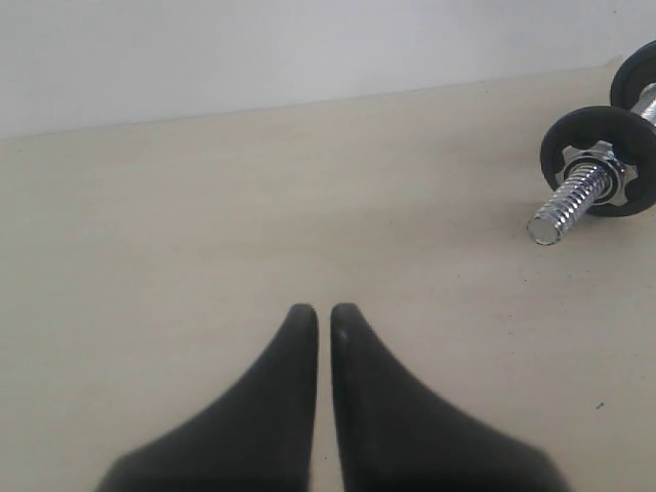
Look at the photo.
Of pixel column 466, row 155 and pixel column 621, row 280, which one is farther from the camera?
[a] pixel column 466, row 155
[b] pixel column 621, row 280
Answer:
[a]
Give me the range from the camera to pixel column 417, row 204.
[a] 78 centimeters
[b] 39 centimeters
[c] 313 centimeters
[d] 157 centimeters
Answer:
[b]
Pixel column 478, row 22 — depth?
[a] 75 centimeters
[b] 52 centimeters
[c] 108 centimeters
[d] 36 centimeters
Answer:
[b]
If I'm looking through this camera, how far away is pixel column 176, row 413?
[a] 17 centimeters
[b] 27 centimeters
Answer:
[b]
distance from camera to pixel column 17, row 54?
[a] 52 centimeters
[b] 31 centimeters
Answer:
[a]
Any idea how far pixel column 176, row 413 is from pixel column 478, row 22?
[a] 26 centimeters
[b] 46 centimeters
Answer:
[b]
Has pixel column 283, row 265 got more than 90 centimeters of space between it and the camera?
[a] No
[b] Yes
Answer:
[a]
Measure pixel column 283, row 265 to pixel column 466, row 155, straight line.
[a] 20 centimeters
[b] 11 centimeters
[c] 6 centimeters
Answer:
[a]
